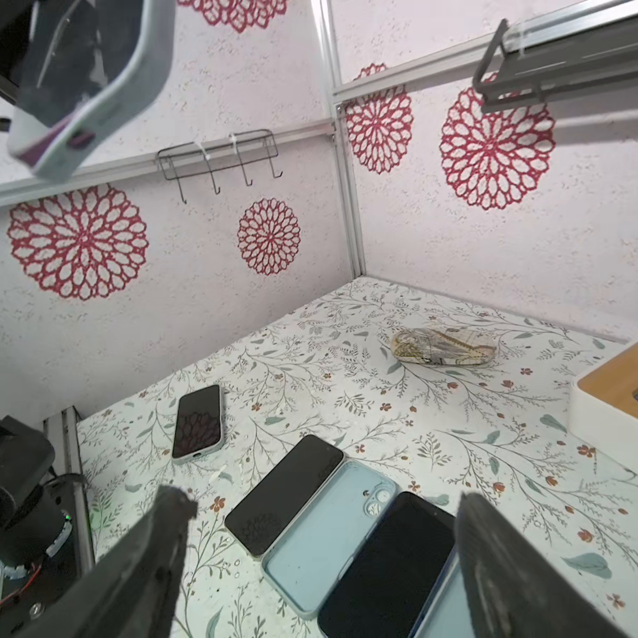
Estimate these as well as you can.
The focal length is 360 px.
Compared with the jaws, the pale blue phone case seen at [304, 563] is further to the left in the image.
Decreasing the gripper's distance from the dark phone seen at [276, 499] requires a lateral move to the left.
